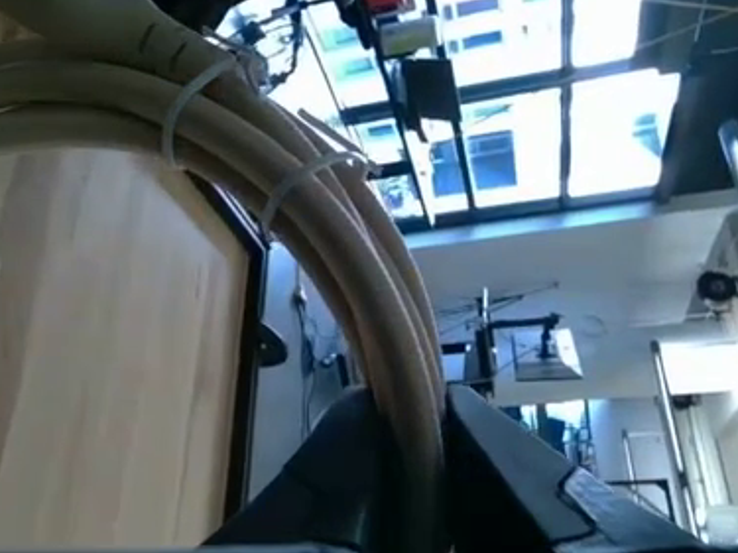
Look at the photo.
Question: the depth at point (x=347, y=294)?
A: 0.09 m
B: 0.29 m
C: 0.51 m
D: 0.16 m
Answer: A

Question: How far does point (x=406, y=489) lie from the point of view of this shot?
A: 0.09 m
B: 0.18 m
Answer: A

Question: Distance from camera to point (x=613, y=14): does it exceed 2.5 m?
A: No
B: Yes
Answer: B

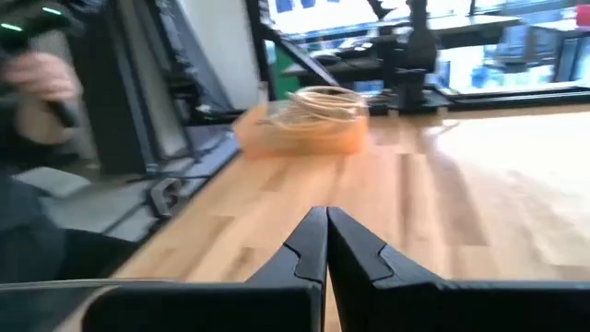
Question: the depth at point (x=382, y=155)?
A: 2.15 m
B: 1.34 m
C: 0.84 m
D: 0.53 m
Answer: D

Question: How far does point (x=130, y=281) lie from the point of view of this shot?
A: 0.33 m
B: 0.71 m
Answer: A

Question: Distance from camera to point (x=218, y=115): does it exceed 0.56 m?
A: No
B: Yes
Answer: B

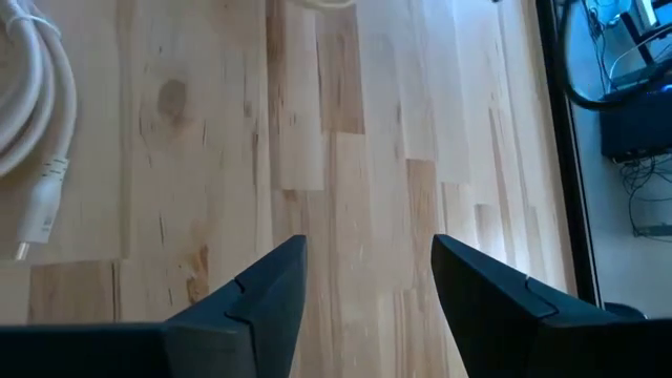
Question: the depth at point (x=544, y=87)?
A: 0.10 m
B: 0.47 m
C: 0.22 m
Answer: B

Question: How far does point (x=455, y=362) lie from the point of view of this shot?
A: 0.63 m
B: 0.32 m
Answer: B

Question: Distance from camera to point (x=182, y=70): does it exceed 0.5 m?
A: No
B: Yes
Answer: A

